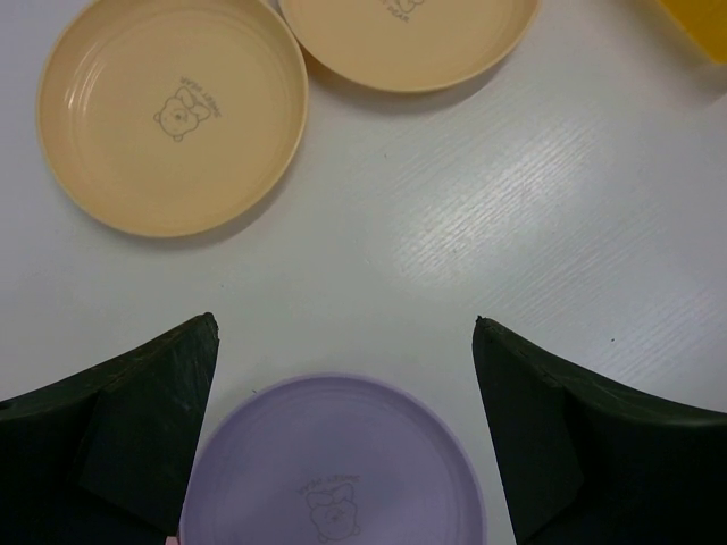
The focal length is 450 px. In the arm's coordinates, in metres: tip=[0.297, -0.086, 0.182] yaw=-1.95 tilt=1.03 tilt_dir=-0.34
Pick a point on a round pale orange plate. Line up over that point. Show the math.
Round pale orange plate: pixel (173, 101)
Spot straight below the gripper: (375, 336)
Offset right in the image ≈ -0.152 m
Offset up in the image ≈ 0.181 m
Image right, in the arm's axes = (cos(yaw), sin(yaw)) = (cos(-1.95), sin(-1.95)) = (-0.370, -0.929)
Image up, in the arm's axes = (-sin(yaw), cos(yaw)) = (0.929, -0.370)
Move = offset right × image right + offset up × image up = -0.152 × (-0.370, -0.929) + 0.181 × (0.929, -0.370) = (0.224, 0.074) m
Target = tip + move = (0.297, -0.086) + (0.224, 0.074) = (0.521, -0.012) m
Distance to move = √(0.224² + 0.074²) = 0.236 m
Lined up to begin with (within 0.02 m)? 0.236 ≥ 0.02, so no
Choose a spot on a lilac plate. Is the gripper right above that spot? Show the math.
Lilac plate: pixel (332, 459)
Spot straight below the gripper: (375, 336)
Offset right in the image ≈ -0.031 m
Offset up in the image ≈ -0.084 m
Image right, in the arm's axes = (cos(yaw), sin(yaw)) = (cos(-1.95), sin(-1.95)) = (-0.370, -0.929)
Image up, in the arm's axes = (-sin(yaw), cos(yaw)) = (0.929, -0.370)
Move = offset right × image right + offset up × image up = -0.031 × (-0.370, -0.929) + (-0.084) × (0.929, -0.370) = (-0.067, 0.060) m
Target = tip + move = (0.297, -0.086) + (-0.067, 0.060) = (0.230, -0.026) m
Distance to move = √((-0.067)² + 0.060²) = 0.090 m
Lined up (within 0.02 m)? 0.090 ≥ 0.02, so no
